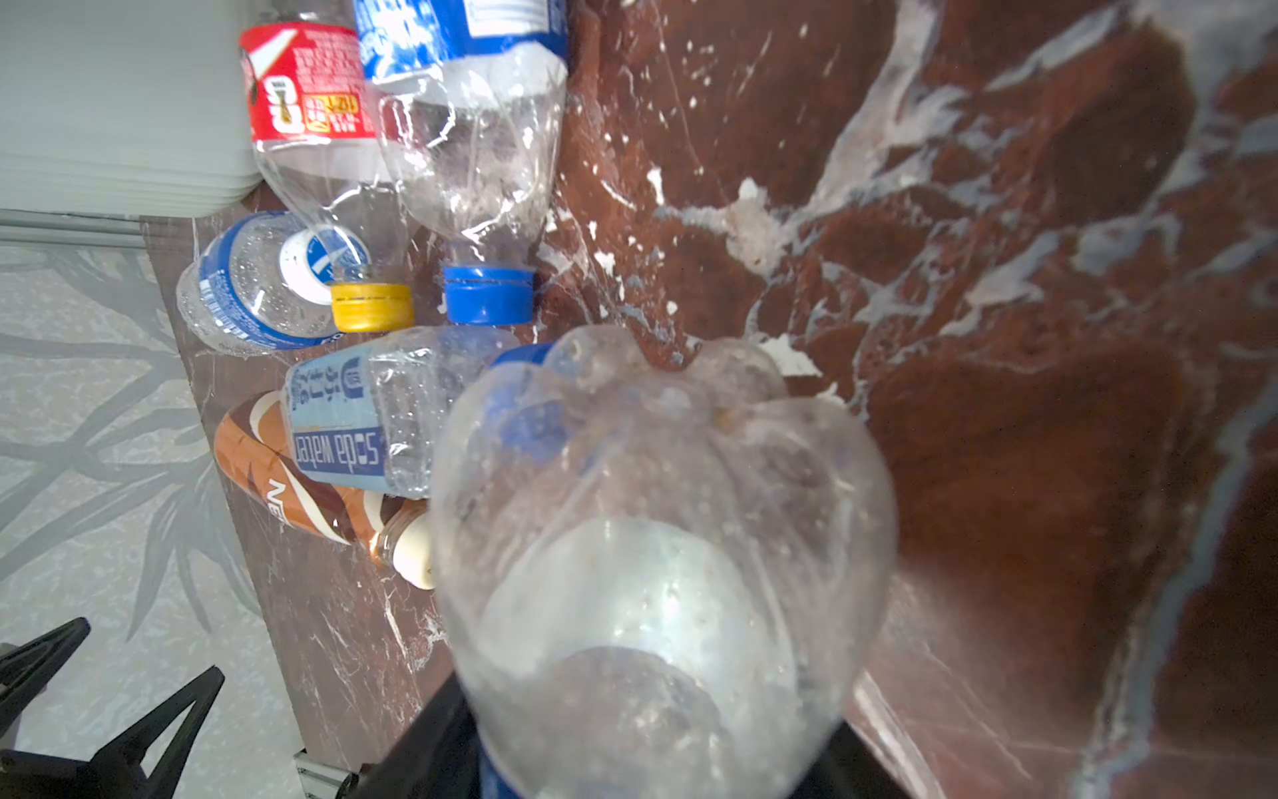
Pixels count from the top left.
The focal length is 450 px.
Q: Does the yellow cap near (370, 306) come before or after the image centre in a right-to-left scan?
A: after
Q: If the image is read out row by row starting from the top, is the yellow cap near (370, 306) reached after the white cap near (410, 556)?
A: no
